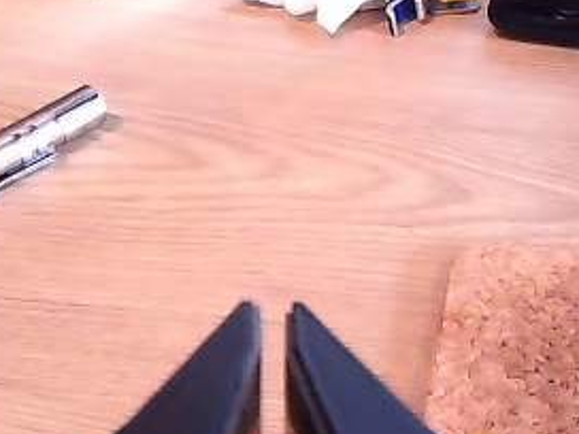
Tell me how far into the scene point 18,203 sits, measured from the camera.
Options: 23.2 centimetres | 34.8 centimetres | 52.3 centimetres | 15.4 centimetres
34.8 centimetres
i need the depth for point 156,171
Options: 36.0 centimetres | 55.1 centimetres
36.0 centimetres
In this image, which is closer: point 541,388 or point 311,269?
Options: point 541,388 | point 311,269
point 541,388
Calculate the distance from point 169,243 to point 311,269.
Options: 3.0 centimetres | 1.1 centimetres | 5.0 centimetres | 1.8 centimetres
5.0 centimetres
